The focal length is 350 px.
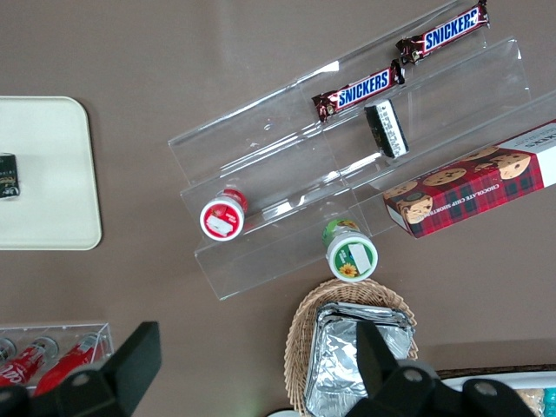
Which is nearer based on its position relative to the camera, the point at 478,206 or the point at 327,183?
the point at 478,206

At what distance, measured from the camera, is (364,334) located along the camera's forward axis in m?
0.128

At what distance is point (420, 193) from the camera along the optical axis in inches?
15.51

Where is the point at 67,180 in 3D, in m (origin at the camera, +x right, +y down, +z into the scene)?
(-0.358, -0.043, 0.576)

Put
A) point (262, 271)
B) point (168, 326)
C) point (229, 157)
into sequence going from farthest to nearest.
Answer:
1. point (168, 326)
2. point (229, 157)
3. point (262, 271)

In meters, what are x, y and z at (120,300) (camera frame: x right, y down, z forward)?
(-0.296, 0.171, 0.630)

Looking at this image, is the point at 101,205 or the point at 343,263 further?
the point at 101,205

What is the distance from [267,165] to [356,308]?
28.0cm

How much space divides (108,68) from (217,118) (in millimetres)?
181

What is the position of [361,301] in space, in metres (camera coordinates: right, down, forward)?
(0.140, 0.170, 0.615)

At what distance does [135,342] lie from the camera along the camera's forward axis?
0.398 ft

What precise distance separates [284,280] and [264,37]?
0.401m

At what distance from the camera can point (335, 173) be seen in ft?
1.884

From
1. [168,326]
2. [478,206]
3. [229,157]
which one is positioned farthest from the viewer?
[168,326]

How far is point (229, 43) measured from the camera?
1.728 ft

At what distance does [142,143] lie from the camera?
1.842ft

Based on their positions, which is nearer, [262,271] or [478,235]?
[262,271]

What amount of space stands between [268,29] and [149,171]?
0.961 ft

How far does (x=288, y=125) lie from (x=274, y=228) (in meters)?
0.166

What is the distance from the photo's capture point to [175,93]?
0.542m

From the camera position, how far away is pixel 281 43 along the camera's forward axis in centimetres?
52.6

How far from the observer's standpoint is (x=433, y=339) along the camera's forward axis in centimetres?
65.1

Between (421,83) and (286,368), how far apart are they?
20.88 inches
